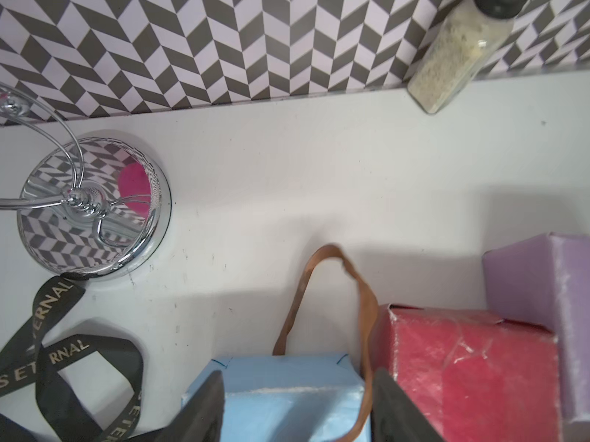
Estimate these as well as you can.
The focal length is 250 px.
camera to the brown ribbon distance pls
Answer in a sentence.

That's 27.8cm.

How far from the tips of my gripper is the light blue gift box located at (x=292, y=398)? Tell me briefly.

Estimated at 10.3cm.

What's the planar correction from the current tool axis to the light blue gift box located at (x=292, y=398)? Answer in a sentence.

Go 1.0cm to the right and 9.2cm down.

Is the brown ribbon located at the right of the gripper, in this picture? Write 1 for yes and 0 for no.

1

